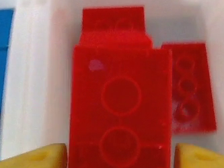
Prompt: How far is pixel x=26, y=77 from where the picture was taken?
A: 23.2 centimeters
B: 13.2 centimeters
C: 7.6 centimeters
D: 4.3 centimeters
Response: B

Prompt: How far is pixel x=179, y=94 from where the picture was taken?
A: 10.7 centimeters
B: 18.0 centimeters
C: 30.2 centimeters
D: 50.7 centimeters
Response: B

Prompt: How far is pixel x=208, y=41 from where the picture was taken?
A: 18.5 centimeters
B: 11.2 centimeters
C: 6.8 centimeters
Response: A

